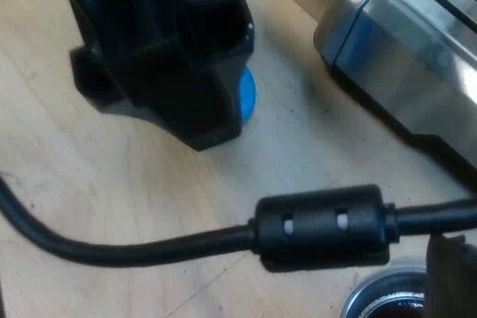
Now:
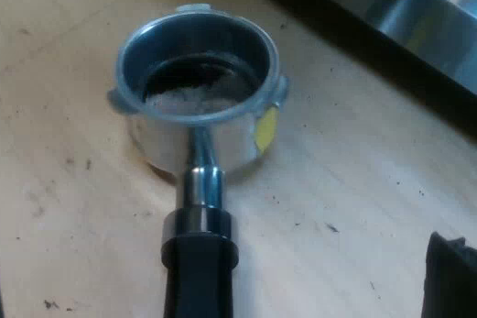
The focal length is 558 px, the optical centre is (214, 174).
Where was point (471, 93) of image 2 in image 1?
out of view
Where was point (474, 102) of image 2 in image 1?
out of view
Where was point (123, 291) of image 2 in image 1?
out of view
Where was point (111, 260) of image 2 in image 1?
out of view
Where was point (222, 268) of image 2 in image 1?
out of view
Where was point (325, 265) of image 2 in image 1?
out of view
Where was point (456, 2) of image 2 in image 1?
out of view
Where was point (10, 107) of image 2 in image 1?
[228, 317]
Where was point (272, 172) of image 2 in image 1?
out of view
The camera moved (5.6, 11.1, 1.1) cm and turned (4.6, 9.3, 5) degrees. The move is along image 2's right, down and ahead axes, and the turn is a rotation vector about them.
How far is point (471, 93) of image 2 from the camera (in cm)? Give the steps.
Match in image 1: out of view, so can't triangulate
Depth ≈ 22.5 cm
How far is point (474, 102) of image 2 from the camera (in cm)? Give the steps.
Match in image 1: out of view, so can't triangulate
Depth ≈ 23.0 cm
